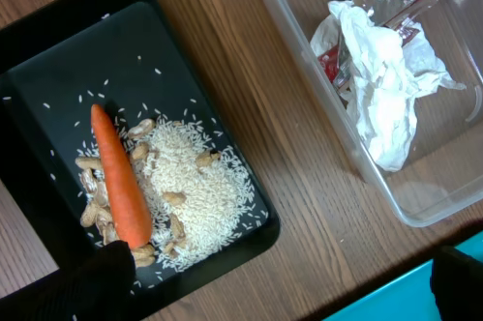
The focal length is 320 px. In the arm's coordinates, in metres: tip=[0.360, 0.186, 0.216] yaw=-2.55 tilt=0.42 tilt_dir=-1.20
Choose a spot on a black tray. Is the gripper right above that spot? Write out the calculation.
Black tray: pixel (48, 59)
Going straight down, the gripper lands at: (261, 171)
Error right in the picture ≈ -0.200 m
Error up in the picture ≈ 0.106 m
Picture right, in the arm's axes = (cos(yaw), sin(yaw)) = (cos(-2.55), sin(-2.55)) = (-0.830, -0.558)
Picture up, in the arm's axes = (-sin(yaw), cos(yaw)) = (0.558, -0.830)
Move = error right × picture right + error up × picture up = -0.200 × (-0.830, -0.558) + 0.106 × (0.558, -0.830) = (0.225, 0.024) m
Goal = tip + move = (0.360, 0.186) + (0.225, 0.024) = (0.585, 0.210) m
Length of the move = √(0.225² + 0.024²) = 0.226 m
Lined up (within 0.02 m)? 0.226 ≥ 0.02, so no
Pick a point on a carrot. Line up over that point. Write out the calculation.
Carrot: pixel (126, 200)
Going straight down, the gripper lands at: (261, 171)
Error right in the picture ≈ -0.122 m
Error up in the picture ≈ -0.023 m
Picture right, in the arm's axes = (cos(yaw), sin(yaw)) = (cos(-2.55), sin(-2.55)) = (-0.830, -0.558)
Picture up, in the arm's axes = (-sin(yaw), cos(yaw)) = (0.558, -0.830)
Move = error right × picture right + error up × picture up = -0.122 × (-0.830, -0.558) + (-0.023) × (0.558, -0.830) = (0.088, 0.087) m
Goal = tip + move = (0.360, 0.186) + (0.088, 0.087) = (0.448, 0.273) m
Length of the move = √(0.088² + 0.087²) = 0.124 m
Lined up already (within 0.02 m)? 0.124 ≥ 0.02, so no
